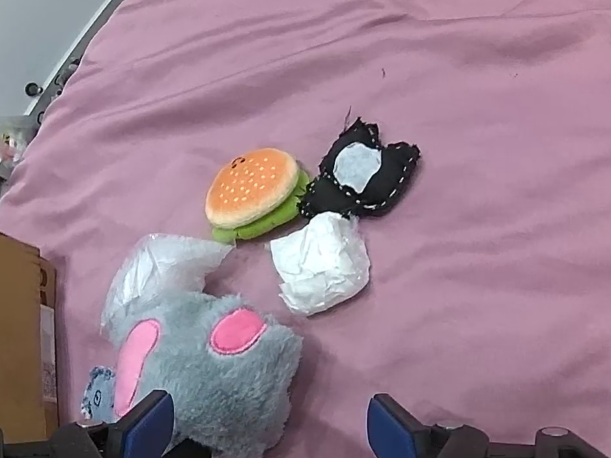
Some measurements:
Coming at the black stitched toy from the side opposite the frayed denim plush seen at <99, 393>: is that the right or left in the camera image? Right
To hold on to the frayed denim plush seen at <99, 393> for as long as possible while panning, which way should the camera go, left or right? Left
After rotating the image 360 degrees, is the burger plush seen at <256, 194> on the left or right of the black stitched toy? Left
